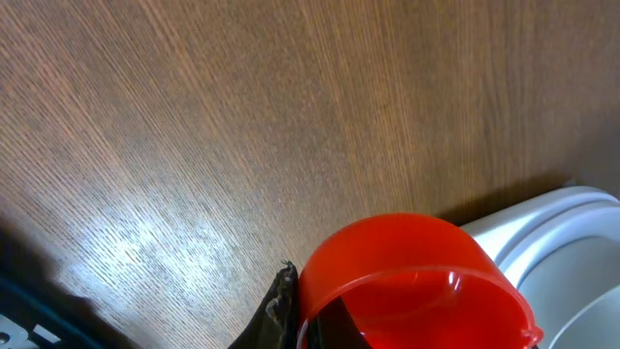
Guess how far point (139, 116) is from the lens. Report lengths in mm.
It's roughly 166 mm from the lens.
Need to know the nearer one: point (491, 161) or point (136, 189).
Point (136, 189), it seems.
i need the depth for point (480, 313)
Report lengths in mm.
Close to 95 mm.
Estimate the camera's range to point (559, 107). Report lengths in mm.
Depth: 232 mm.
